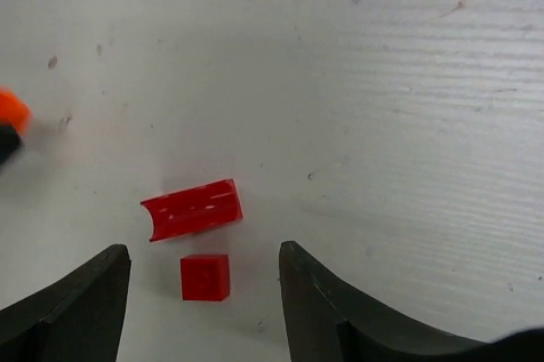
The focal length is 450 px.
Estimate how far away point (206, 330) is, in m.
0.181
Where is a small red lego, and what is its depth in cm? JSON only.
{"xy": [206, 273], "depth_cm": 17.1}
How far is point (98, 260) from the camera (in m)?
0.125
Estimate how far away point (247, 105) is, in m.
0.171
